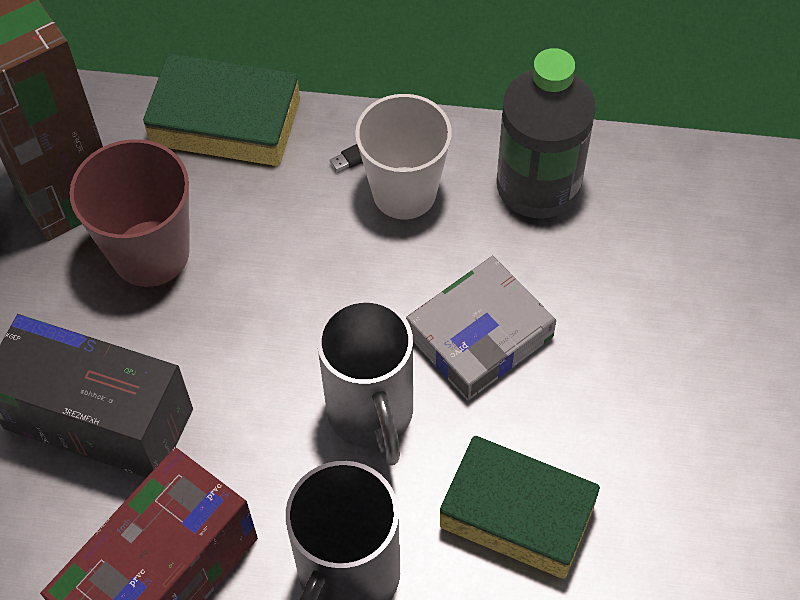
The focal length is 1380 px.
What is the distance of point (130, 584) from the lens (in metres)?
0.894

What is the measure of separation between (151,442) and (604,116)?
1481 millimetres

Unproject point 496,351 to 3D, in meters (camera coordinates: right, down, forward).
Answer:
(0.072, 0.038, 1.027)

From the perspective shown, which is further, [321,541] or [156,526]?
[321,541]

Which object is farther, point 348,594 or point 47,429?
point 47,429

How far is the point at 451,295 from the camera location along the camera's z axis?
1.051 metres

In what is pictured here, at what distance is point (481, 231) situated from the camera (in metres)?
1.113

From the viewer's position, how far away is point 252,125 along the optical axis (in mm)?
1126

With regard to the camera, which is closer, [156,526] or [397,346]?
[156,526]

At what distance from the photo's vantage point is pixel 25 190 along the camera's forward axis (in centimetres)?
104.9

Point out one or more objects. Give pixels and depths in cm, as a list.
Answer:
- sponge (223, 109): 113.4 cm
- mug (367, 354): 102.7 cm

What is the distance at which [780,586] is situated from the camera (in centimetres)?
96.6

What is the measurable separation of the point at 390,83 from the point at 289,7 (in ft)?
0.807

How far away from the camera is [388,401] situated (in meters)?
0.939

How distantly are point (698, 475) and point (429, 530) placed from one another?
0.660 ft

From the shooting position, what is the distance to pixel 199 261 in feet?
3.617

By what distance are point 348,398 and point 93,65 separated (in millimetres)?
1563

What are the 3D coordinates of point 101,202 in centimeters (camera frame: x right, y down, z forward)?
(-23.2, -7.6, 107.1)
